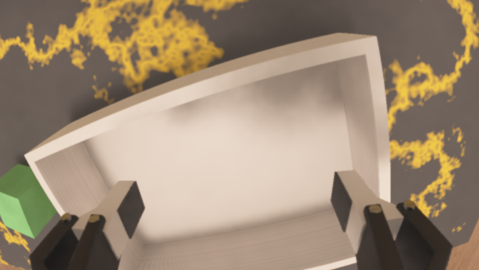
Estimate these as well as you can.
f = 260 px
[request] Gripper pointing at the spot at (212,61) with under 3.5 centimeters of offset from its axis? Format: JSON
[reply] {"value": false}
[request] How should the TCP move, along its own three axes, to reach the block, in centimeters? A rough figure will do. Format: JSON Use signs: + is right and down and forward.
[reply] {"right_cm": -20, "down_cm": 5, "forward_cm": 4}
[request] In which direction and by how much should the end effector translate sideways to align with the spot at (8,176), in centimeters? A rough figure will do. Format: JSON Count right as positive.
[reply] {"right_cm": -24}
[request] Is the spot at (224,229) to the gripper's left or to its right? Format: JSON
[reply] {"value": "left"}
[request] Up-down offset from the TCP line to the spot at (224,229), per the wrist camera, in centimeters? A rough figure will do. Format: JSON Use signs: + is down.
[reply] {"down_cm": 10}
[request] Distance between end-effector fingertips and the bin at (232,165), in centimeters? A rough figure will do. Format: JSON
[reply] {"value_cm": 8}
